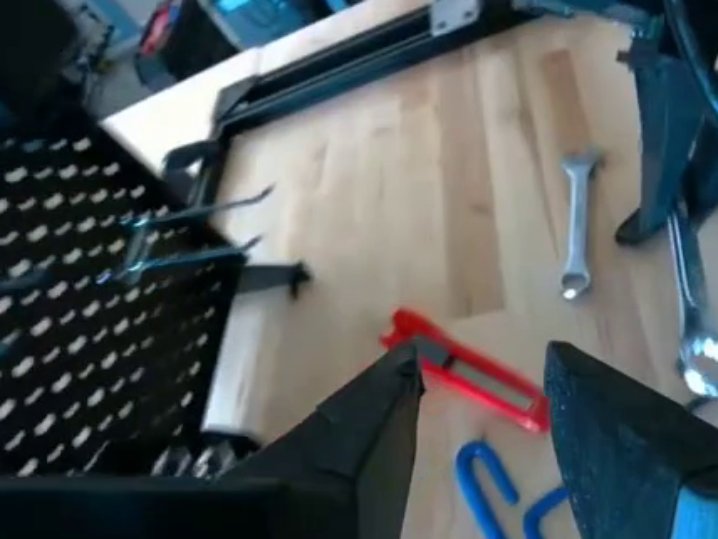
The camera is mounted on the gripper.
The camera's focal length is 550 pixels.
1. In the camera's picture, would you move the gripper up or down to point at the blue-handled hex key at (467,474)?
Down.
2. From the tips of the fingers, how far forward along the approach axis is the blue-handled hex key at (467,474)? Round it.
Roughly 0.18 metres.
